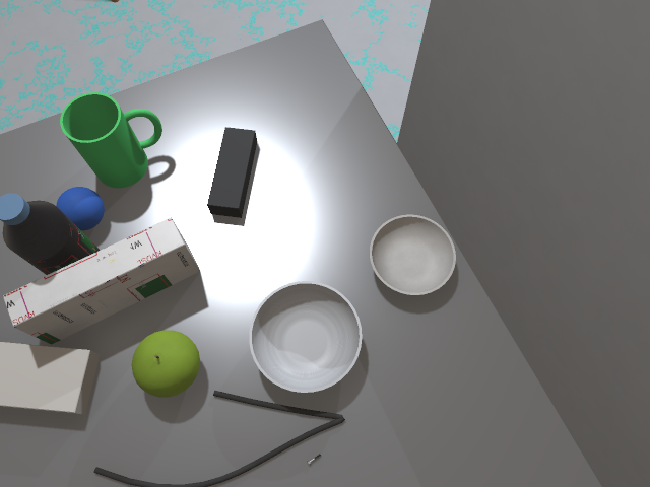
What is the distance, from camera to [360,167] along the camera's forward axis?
0.77m

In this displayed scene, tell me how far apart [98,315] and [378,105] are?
1.09 m

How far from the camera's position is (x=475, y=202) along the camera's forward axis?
1.11m

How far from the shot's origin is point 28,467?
623mm

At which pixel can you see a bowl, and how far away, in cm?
(412, 255), 71.8 cm

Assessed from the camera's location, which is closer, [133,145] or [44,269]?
[44,269]

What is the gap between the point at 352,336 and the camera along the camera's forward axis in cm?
65.9

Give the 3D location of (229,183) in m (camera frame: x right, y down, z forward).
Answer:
(-0.125, -0.079, 0.727)

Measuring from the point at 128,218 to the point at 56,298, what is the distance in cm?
16.8

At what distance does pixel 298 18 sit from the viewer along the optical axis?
167.0 cm

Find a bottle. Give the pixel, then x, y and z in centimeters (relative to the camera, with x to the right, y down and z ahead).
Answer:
[42, 233], at (-29.7, -1.0, 58.5)

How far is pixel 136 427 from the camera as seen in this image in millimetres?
640

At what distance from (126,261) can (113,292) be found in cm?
4.8

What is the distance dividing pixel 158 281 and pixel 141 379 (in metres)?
0.12

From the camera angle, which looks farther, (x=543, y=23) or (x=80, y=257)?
(x=543, y=23)

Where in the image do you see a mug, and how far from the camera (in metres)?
[113, 149], 0.679 metres

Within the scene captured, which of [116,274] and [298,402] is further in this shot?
[298,402]

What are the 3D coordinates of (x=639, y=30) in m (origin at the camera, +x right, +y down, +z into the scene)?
(0.335, -0.227, 0.593)

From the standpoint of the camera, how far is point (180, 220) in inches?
29.07

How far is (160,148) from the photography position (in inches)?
30.70
